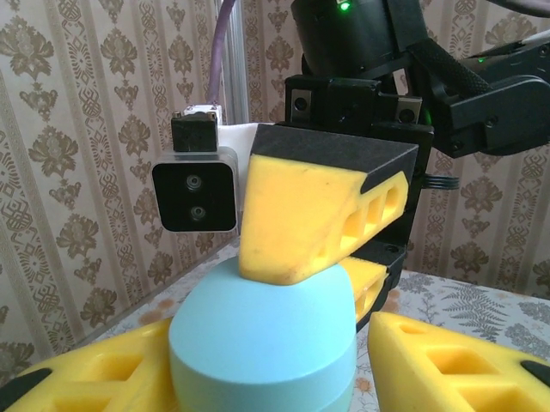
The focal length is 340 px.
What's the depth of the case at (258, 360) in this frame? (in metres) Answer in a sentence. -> Relative to the camera, the case at (258, 360) sits at a depth of 0.058 metres.
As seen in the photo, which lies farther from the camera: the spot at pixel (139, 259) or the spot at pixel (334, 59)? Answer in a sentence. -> Between the spot at pixel (139, 259) and the spot at pixel (334, 59), the greater distance from the camera belongs to the spot at pixel (139, 259).
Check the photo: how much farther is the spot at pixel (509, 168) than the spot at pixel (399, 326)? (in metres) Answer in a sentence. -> The camera's distance to the spot at pixel (509, 168) is greater than its distance to the spot at pixel (399, 326) by 0.516 metres.
